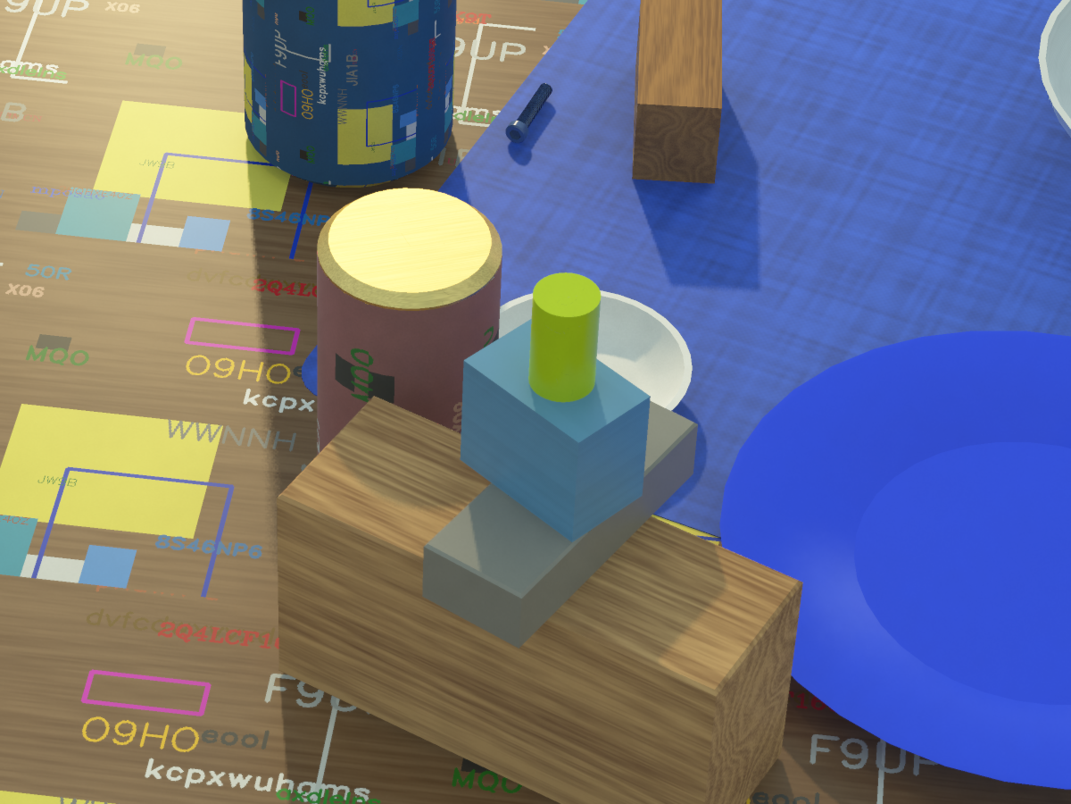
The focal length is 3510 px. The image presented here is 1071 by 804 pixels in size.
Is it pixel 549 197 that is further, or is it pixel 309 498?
pixel 549 197

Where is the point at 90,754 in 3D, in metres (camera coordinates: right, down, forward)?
(-0.155, 0.123, 1.226)

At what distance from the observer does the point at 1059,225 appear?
1463mm

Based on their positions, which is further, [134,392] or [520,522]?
[134,392]

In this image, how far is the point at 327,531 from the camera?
1196 mm

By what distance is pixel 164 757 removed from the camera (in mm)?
1226

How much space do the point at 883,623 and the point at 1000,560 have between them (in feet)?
0.19

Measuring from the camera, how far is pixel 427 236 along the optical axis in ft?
4.10

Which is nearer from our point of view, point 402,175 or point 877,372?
point 877,372

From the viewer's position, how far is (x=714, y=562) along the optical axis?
1183 mm

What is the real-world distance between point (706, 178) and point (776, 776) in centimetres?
33.0

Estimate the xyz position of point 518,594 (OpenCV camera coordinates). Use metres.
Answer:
(-0.006, 0.062, 1.133)

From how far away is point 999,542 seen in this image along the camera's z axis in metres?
1.32

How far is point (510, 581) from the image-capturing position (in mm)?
1137

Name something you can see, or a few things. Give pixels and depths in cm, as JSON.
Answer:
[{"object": "cylinder", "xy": [564, 337], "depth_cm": 111.6}]

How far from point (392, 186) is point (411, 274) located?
236 mm

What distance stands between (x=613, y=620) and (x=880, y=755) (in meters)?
0.14

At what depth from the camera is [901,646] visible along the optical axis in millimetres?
1274
